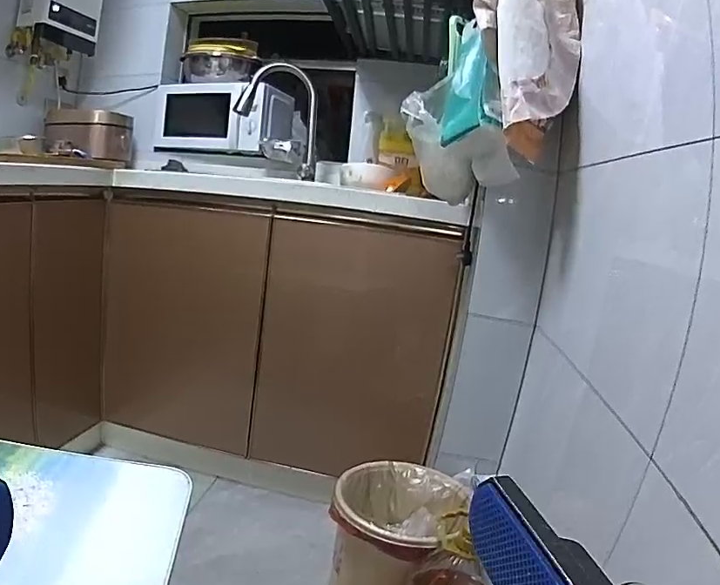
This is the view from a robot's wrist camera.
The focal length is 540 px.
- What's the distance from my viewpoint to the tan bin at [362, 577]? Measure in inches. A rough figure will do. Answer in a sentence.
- Relative to the camera, the tan bin at [362, 577] sits at a depth of 34 inches.
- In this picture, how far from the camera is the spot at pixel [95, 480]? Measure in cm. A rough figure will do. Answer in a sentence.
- The z-distance from the camera to the spot at pixel [95, 480] is 51 centimeters.
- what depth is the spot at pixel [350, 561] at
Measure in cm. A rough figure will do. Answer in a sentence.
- In camera coordinates, the spot at pixel [350, 561] has a depth of 89 centimeters.
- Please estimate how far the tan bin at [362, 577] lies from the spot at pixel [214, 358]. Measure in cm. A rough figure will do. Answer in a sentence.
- The vector from the tan bin at [362, 577] to the spot at pixel [214, 358] has a length of 69 centimeters.
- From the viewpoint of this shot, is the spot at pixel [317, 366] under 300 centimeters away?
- yes
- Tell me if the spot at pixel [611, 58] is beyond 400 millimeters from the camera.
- yes
